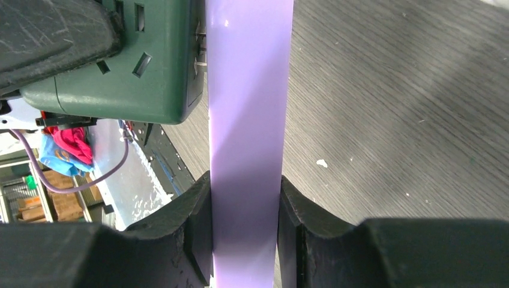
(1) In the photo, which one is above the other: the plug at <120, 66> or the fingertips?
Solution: the plug at <120, 66>
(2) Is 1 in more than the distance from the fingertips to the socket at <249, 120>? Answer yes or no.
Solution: no
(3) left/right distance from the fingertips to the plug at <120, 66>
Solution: left 0.040 m
